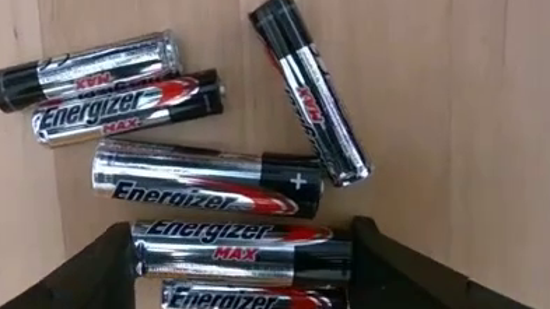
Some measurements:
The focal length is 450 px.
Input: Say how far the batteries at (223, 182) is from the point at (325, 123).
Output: Roughly 22 mm in a straight line.
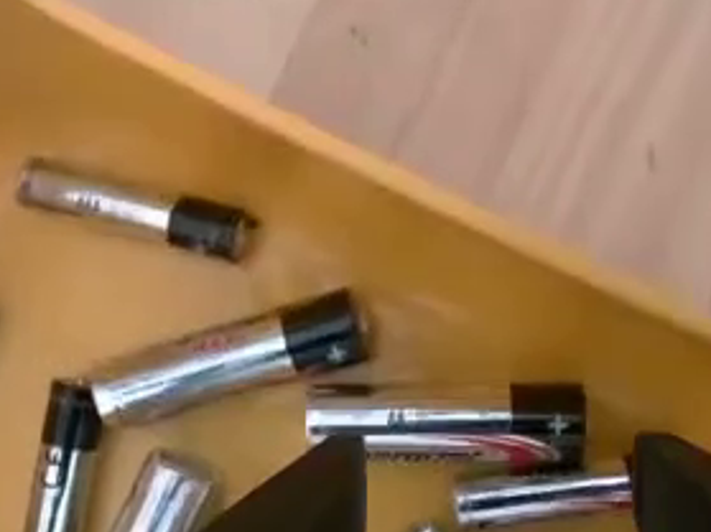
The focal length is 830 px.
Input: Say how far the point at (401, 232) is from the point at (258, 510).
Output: Roughly 85 mm in a straight line.
